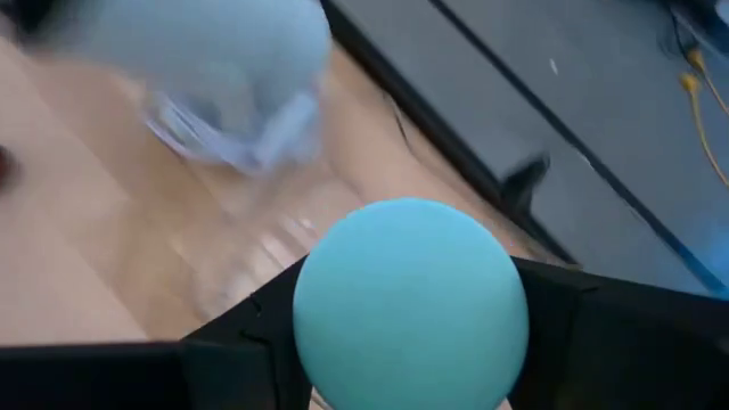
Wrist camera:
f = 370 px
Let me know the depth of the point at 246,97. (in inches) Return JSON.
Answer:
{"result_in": 9.0}
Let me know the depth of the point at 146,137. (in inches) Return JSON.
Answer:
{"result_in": 11.6}
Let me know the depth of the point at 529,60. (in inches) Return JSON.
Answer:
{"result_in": 70.1}
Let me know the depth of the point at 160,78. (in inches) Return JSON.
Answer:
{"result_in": 7.5}
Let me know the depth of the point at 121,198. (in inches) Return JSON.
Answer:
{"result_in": 10.8}
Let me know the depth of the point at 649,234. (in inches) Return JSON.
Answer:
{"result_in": 64.9}
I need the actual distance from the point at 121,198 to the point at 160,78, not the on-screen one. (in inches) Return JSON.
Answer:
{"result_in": 5.0}
